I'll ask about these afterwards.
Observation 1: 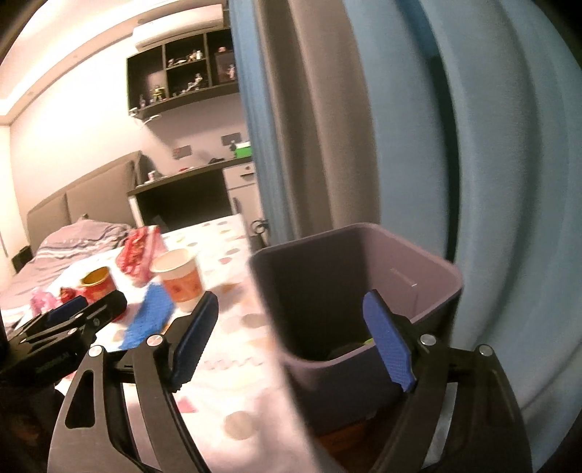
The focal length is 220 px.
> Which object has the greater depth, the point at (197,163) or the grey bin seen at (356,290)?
point at (197,163)
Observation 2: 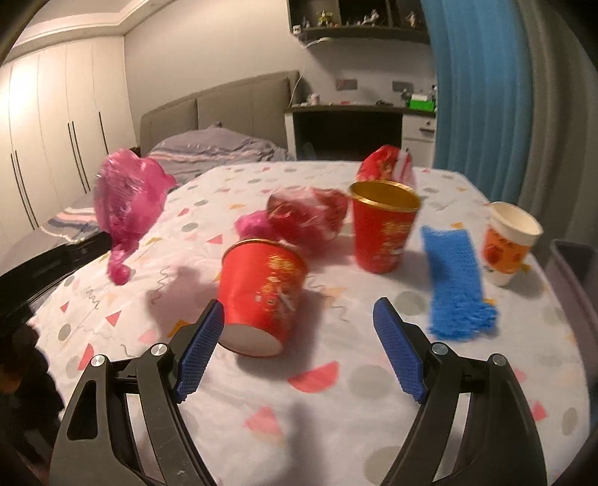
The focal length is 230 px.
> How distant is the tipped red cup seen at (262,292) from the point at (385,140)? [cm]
140.7
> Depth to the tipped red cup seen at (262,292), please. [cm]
16.1
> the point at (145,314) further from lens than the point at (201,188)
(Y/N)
N
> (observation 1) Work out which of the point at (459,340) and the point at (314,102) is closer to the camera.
point at (459,340)
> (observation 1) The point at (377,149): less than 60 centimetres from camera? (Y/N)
Y
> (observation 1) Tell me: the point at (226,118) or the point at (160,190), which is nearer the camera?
point at (160,190)
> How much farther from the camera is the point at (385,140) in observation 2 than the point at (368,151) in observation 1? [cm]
91.9
